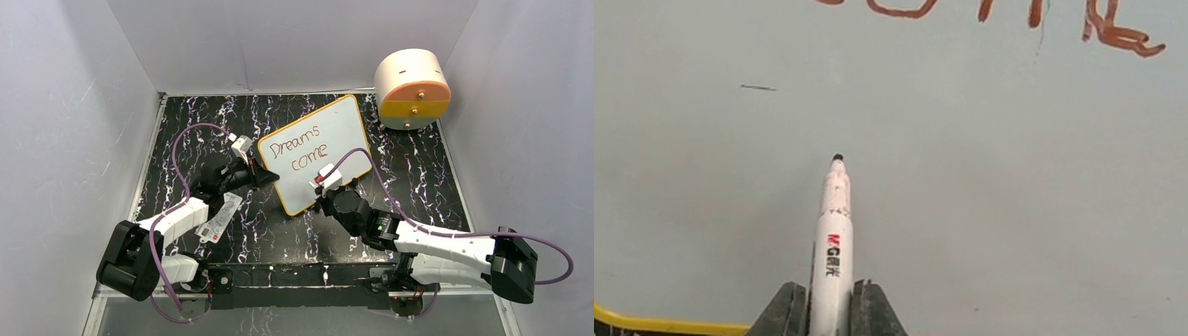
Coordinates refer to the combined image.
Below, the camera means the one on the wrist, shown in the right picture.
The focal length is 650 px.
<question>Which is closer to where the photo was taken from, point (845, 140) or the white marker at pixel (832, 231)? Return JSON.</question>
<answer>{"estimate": "white marker at pixel (832, 231)"}</answer>
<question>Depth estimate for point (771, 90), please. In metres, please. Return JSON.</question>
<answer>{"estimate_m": 0.214}</answer>
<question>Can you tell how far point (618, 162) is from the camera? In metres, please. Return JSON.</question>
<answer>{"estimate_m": 0.221}</answer>
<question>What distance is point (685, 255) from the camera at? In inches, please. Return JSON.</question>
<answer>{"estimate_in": 9.4}</answer>
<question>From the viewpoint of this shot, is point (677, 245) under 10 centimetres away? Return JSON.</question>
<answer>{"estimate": false}</answer>
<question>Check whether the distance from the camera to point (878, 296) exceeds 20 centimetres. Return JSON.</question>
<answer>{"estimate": false}</answer>
